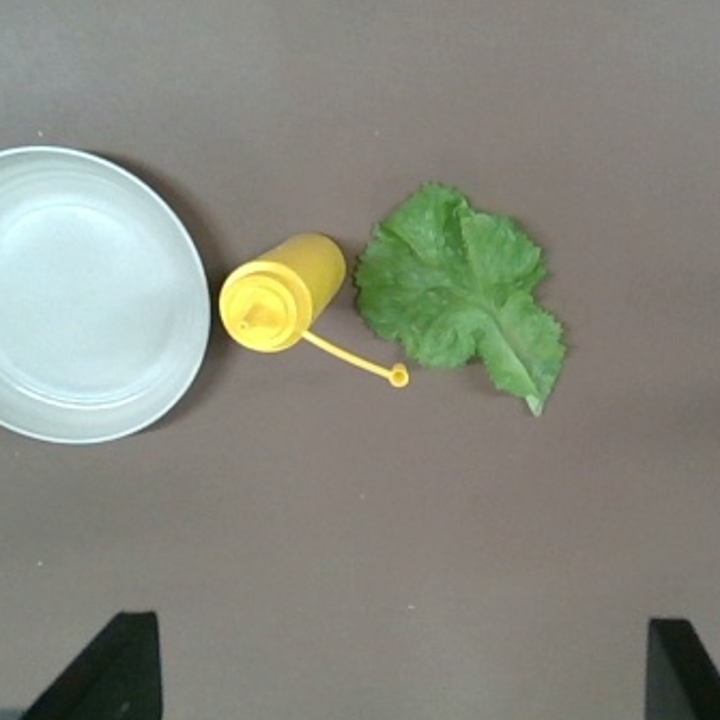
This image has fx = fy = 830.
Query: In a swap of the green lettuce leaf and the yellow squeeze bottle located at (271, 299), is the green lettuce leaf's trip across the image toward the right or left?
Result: left
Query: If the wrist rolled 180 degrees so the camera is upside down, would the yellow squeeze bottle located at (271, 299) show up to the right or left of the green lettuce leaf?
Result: right
